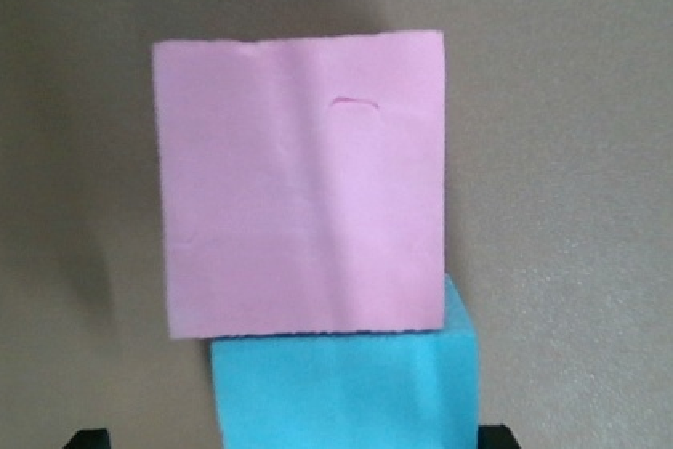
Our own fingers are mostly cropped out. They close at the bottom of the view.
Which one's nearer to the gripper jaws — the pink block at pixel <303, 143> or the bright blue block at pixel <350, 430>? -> the bright blue block
